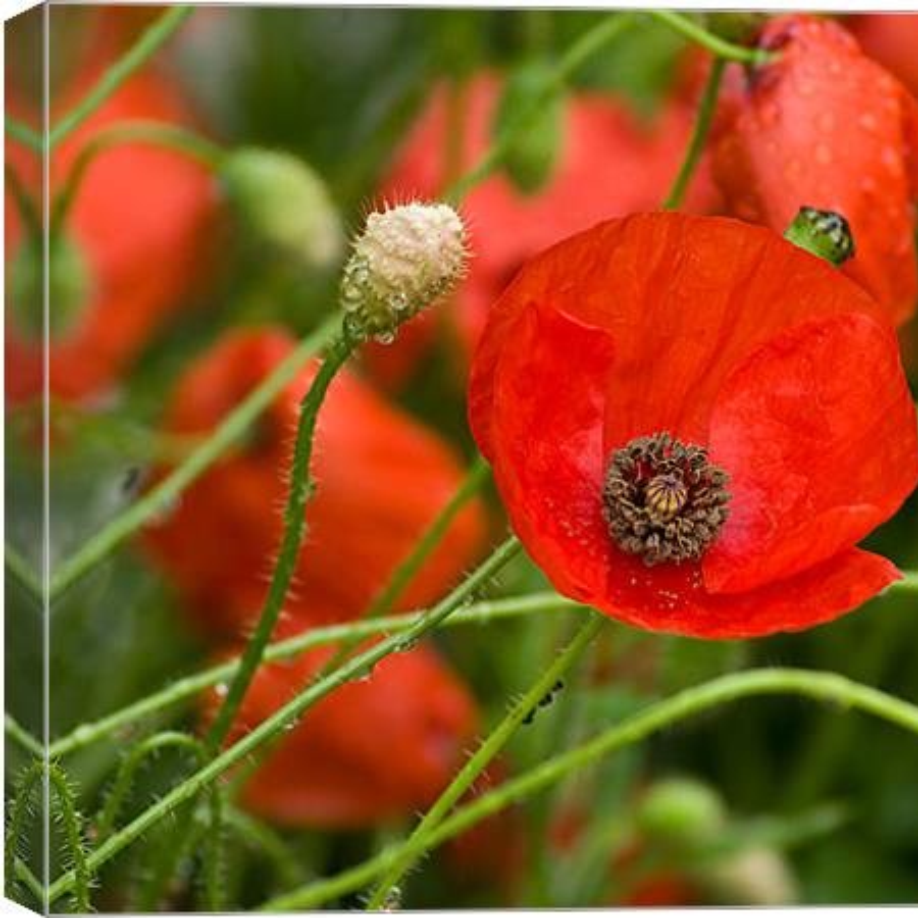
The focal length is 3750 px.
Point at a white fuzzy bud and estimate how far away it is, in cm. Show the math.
Position in the image: (402, 266)
Endpoints: (353, 325), (451, 209)
Size in the image = sqrt((451 - 353)**2 + (325 - 209)**2) = 152 px
Real size ~ 2.0 cm
Distance = focal length * real size / size in the image = 3750 * 2.0 / 152 = 49.3 cm
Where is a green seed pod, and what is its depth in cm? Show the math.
Position in the image: (531, 125)
Endpoints: (529, 192), (533, 62)
Size in the image = sqrt((533 - 529)**2 + (192 - 62)**2) = 130 px
Real size ~ 2.3 cm
Distance = focal length * real size / size in the image = 3750 * 2.3 / 130 = 66.3 cm
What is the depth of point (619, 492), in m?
0.542
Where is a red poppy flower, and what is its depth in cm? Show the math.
Position in the image: (694, 425)
Endpoints: (506, 290), (898, 576)
Size in the image = sqrt((898 - 506)**2 + (576 - 290)**2) = 485 px
Real size ~ 6.9 cm
Distance = focal length * real size / size in the image = 3750 * 6.9 / 485 = 53.4 cm
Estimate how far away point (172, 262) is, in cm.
80.4
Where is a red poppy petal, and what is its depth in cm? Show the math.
Position in the image: (555, 445)
Endpoints: (545, 307), (566, 594)
Size in the image = sqrt((566 - 545)**2 + (594 - 307)**2) = 288 px
Real size ~ 4.1 cm
Distance = focal length * real size / size in the image = 3750 * 4.1 / 288 = 53.4 cm
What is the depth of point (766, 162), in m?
0.588
